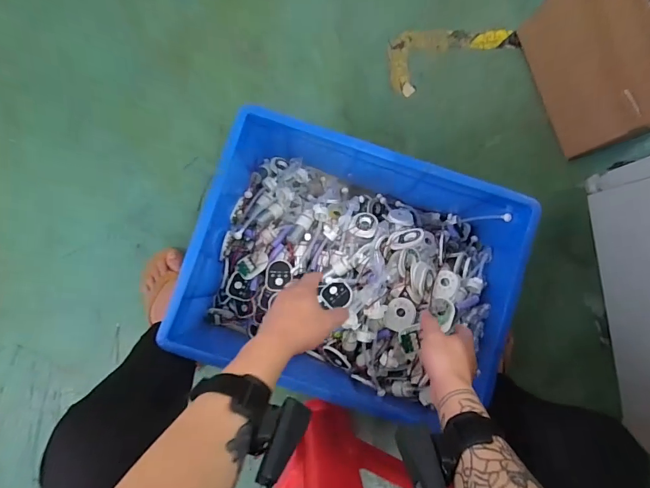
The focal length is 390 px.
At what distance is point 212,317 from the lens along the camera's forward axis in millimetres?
794

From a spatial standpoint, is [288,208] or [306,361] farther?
[288,208]

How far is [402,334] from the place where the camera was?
64.6 cm

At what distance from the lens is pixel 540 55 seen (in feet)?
2.956

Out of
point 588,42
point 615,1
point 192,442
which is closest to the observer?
point 192,442

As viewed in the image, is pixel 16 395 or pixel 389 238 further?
pixel 16 395

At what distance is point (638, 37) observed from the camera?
675 millimetres

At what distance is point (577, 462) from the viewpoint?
436mm

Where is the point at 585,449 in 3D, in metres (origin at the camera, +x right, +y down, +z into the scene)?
(0.292, 0.230, 0.426)

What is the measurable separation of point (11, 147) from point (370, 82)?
826 millimetres

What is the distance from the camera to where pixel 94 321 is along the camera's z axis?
843 mm

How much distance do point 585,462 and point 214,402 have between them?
0.413 meters

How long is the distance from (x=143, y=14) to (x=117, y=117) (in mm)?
276

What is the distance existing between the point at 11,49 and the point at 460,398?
3.824 feet

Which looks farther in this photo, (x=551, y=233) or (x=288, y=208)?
(x=551, y=233)

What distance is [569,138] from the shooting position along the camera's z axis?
89.6 centimetres

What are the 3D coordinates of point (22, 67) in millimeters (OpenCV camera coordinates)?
(-683, -400, 892)

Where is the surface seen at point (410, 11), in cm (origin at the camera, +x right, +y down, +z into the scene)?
(25.5, -68.6, 113.7)

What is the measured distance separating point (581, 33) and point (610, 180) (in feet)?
1.096

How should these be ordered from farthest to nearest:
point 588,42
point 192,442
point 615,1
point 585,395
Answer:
1. point 585,395
2. point 588,42
3. point 615,1
4. point 192,442

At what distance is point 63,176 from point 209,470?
2.572ft

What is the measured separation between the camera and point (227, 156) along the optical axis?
2.072 ft

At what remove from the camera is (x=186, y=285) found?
614 millimetres
